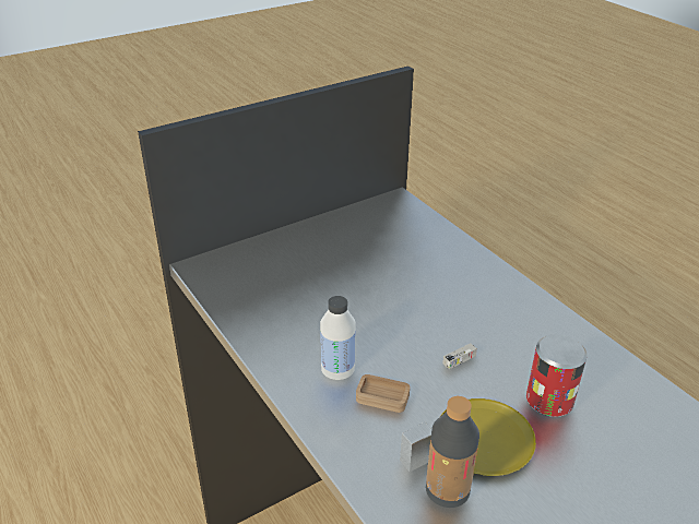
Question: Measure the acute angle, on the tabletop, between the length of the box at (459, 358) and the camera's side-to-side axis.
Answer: 34 degrees

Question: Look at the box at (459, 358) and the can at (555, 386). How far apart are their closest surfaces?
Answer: 10.6 cm

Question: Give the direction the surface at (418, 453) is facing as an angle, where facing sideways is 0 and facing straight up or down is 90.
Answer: 0 degrees

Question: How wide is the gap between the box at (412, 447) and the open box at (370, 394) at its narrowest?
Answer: 7.7 cm

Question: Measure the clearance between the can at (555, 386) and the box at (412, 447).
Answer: 19.2 cm

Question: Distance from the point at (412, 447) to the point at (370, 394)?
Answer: 16.1 cm

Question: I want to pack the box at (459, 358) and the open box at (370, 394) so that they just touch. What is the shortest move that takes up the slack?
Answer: 8.7 cm

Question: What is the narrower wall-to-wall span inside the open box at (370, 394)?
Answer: 3.6 cm

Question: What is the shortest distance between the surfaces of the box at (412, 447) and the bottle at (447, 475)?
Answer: 1.9 cm

